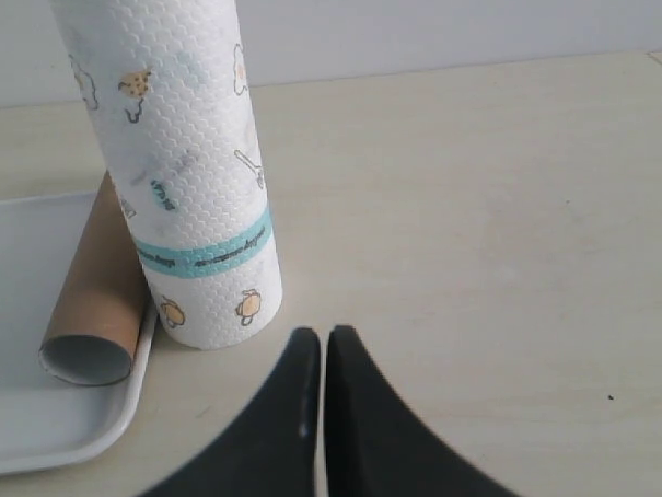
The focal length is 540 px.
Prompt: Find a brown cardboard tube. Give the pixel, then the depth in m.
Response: column 97, row 299, 0.321 metres

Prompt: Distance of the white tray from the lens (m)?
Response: 0.317 metres

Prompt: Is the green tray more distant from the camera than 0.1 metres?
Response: not visible

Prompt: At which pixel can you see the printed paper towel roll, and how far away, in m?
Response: column 177, row 158, 0.258 metres

